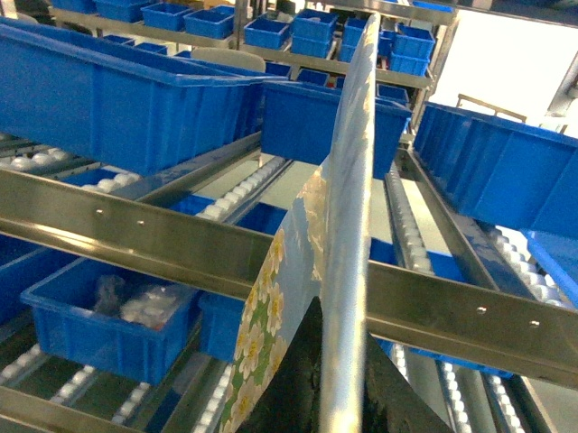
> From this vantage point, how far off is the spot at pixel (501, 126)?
around 56.0 cm
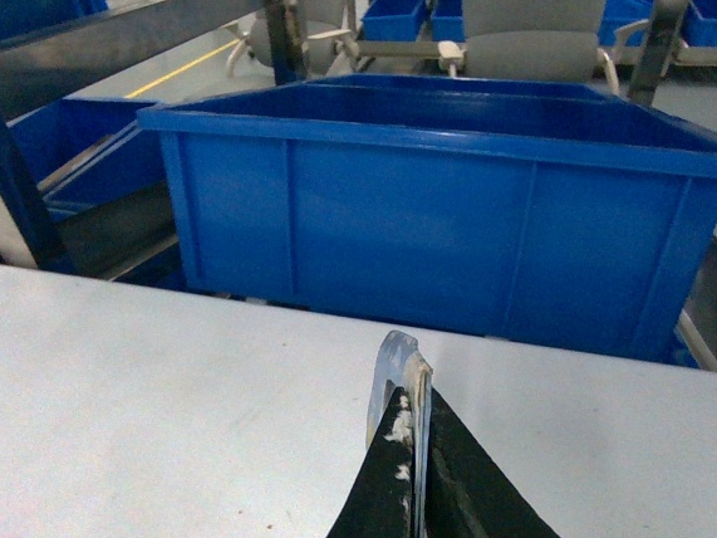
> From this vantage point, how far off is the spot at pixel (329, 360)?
around 35.1 cm
